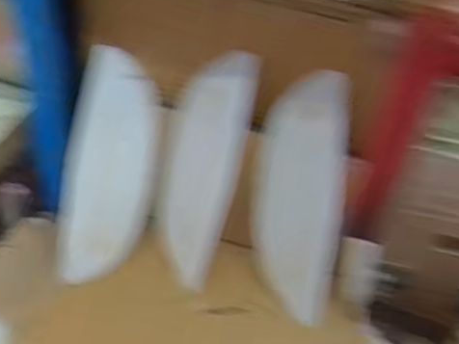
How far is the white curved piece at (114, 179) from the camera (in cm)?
58.5
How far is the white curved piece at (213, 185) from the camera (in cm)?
56.3
